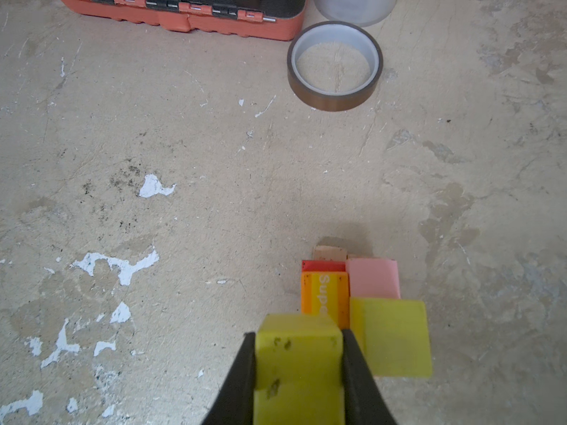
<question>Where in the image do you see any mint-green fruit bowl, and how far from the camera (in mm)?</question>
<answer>The camera can't see the mint-green fruit bowl from here.</answer>
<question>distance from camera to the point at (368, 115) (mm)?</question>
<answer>About 226mm.</answer>
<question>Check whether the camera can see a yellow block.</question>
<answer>Yes</answer>
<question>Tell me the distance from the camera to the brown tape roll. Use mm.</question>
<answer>The brown tape roll sits about 243mm away.</answer>
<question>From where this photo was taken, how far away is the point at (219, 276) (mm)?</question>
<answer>It's roughly 191mm from the lens.</answer>
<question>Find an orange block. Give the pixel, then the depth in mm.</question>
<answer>(324, 294), 142mm</answer>
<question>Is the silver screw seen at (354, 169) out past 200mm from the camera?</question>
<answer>This image doesn't seem to have a silver screw in it.</answer>
